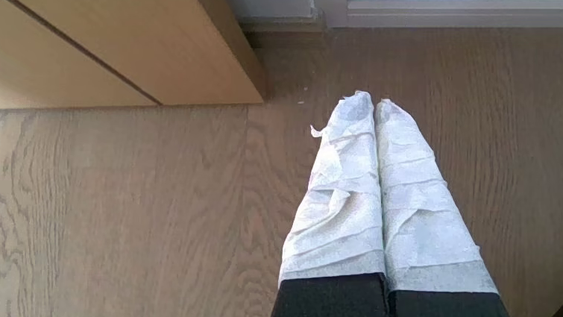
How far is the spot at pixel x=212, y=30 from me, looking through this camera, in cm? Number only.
46.8
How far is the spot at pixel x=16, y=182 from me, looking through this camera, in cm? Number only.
77.9
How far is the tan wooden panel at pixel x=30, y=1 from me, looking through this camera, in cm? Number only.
42.3
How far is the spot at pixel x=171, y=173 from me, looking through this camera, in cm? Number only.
74.6
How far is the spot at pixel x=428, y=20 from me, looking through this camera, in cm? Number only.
72.2
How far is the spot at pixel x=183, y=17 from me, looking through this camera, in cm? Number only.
44.3
